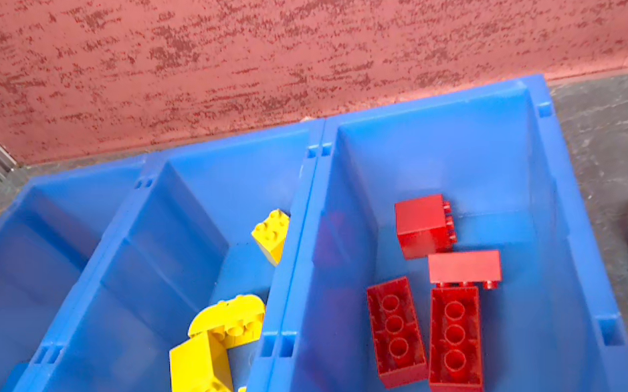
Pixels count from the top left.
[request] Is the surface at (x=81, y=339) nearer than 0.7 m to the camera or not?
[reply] Yep.
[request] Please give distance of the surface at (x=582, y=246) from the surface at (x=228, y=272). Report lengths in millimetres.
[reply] 310 mm.
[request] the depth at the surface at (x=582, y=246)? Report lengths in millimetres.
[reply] 201 mm.
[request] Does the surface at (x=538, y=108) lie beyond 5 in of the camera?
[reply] Yep.
